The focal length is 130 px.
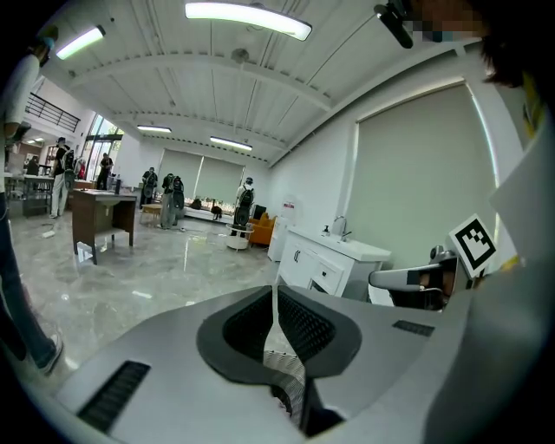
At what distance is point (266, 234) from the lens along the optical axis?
3.084 meters

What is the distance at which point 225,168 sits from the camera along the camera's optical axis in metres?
4.576

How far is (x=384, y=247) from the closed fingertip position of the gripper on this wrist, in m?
1.429

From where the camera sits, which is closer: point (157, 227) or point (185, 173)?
point (157, 227)

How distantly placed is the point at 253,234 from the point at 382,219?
97.51 inches

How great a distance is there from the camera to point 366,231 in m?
1.271

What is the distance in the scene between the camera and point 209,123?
272.8 cm

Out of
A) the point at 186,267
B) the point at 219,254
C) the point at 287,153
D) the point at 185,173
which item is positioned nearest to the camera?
the point at 186,267

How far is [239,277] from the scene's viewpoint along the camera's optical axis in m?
1.620

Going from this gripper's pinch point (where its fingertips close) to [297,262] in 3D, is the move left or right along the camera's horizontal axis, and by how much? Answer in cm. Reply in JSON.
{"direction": "right", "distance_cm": 22.8}

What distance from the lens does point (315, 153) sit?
225.9 cm

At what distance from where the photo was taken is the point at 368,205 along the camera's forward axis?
4.229ft

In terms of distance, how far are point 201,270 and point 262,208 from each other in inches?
137.35

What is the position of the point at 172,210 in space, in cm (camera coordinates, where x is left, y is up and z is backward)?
(241.5, 28.0, -263.3)

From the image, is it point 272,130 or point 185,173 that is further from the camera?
point 185,173

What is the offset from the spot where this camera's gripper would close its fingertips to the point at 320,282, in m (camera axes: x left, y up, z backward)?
(-0.354, -0.422, -0.840)

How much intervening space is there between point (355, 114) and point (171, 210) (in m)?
4.006

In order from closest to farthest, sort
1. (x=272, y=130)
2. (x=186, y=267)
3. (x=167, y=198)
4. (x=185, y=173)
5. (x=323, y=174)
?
(x=186, y=267) → (x=323, y=174) → (x=167, y=198) → (x=272, y=130) → (x=185, y=173)

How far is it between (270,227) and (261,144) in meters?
2.601

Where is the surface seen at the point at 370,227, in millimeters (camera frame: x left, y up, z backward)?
(-1037, -60, -1229)

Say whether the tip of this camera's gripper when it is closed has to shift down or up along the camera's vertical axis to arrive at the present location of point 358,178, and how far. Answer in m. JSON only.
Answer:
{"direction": "up", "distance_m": 0.617}

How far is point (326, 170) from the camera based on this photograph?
1.887 metres

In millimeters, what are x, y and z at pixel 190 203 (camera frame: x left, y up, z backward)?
(3220, 720, -4499)

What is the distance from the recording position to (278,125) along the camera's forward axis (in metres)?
2.607

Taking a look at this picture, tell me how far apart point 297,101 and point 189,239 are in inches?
132.10

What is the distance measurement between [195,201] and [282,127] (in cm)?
411.2
